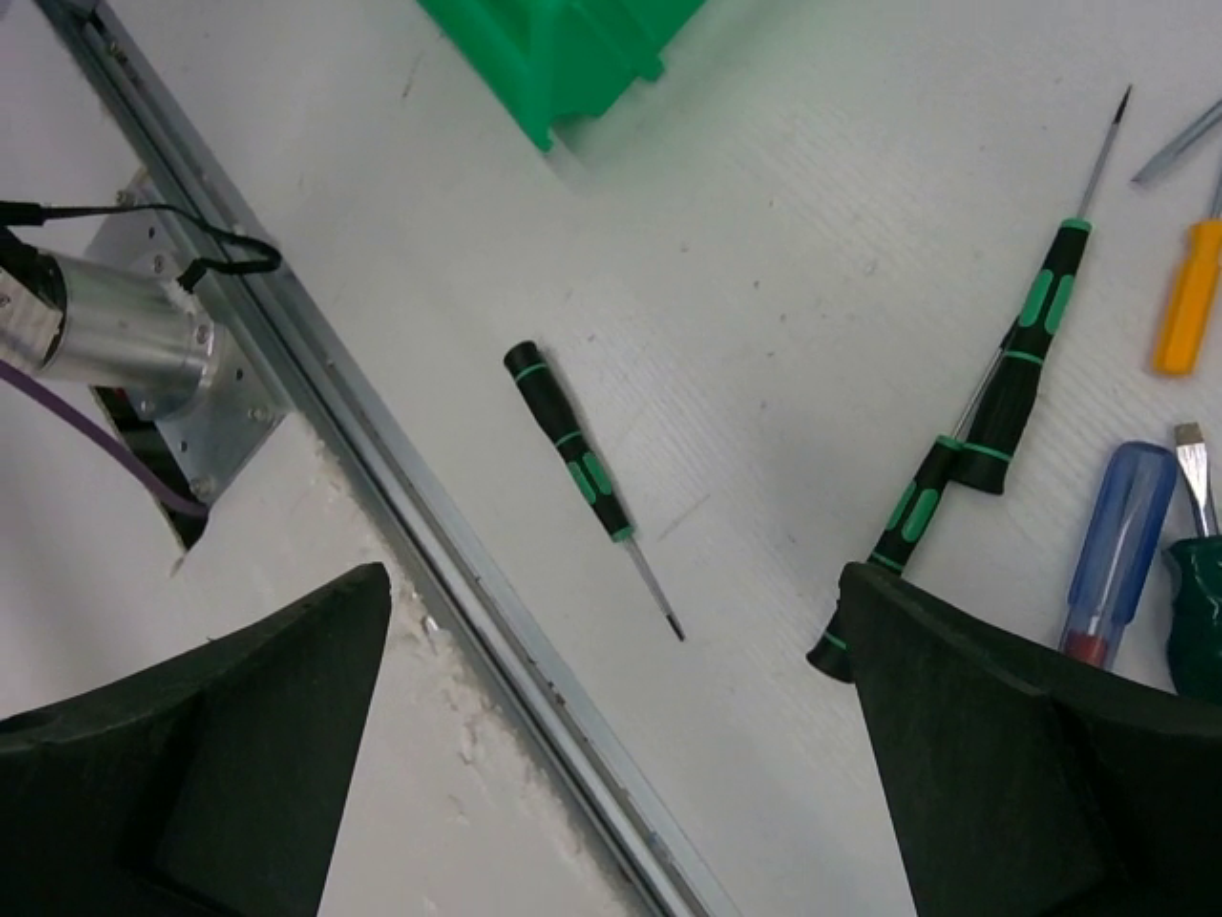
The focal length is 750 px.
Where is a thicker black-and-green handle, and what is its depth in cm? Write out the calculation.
Pixel: (527, 367)
Edges: (516, 345), (623, 539)
Apparent size = sqrt((623 - 516)^2 + (539 - 345)^2) = 222 px
True size ≈ 10.0 cm
Distance from the camera = focal length * true size / apparent size = 750 * 10.0 / 222 = 33.8 cm
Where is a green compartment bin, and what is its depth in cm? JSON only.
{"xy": [558, 58], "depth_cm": 28.3}
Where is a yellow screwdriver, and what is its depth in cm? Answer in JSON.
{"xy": [1180, 335], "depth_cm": 23.8}
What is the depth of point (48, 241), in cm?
48.5
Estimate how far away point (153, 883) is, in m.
0.074
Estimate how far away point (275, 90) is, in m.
0.421
